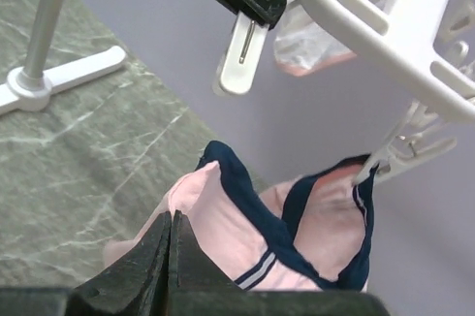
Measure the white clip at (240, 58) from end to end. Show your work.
Real size ≈ 3.6 cm
Endpoints: (229, 93), (253, 20)
Apparent size = √((253 - 229)² + (93 - 20)²) = 77 px
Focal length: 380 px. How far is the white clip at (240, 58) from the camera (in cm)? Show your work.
Distance from the camera = focal length · real size / apparent size = 380 · 3.6 / 77 = 17.8 cm
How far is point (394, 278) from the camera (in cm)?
61.0
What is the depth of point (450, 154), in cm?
49.0
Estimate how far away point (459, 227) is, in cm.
52.3
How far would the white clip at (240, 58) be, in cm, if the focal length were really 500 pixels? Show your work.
Distance from the camera = focal length · real size / apparent size = 500 · 3.6 / 77 = 23.4 cm
